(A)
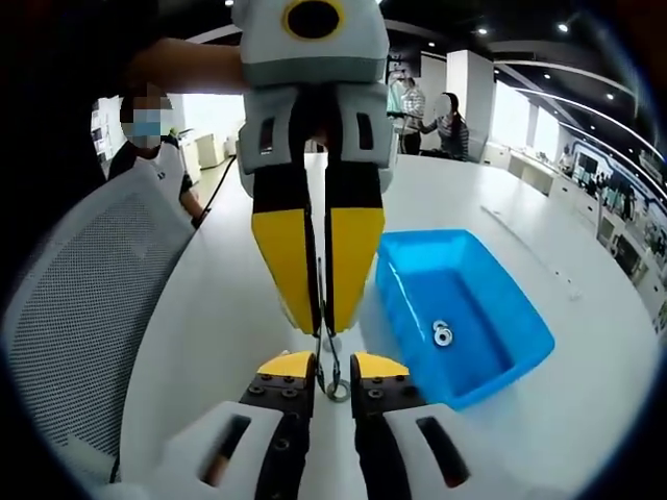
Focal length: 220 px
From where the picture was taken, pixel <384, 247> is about 19.0 cm away.
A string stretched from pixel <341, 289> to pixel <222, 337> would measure 15.3 cm.
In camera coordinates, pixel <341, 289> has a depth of 7.8 cm.
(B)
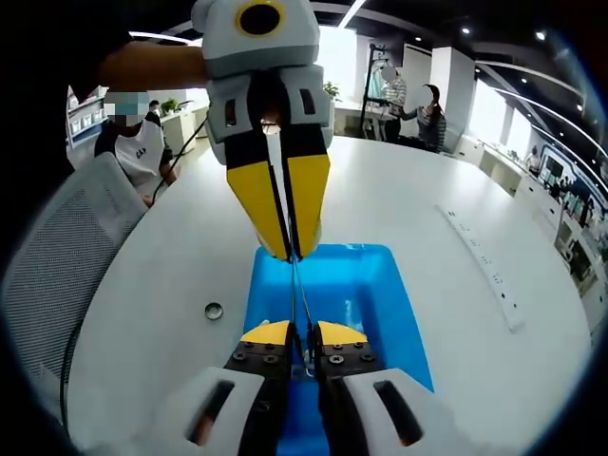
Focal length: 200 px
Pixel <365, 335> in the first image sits 18.0 cm from the camera.
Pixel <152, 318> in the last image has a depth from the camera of 15.3 cm.
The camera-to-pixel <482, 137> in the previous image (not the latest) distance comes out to 183.1 cm.
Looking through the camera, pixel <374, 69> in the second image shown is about 130.3 cm away.
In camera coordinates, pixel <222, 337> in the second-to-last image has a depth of 17.2 cm.
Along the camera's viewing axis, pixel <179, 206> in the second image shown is 30.8 cm out.
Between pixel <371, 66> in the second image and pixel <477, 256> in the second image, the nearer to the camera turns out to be pixel <477, 256> in the second image.
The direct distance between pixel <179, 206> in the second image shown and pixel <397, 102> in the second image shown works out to 208.8 cm.
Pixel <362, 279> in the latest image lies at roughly 19.7 cm from the camera.
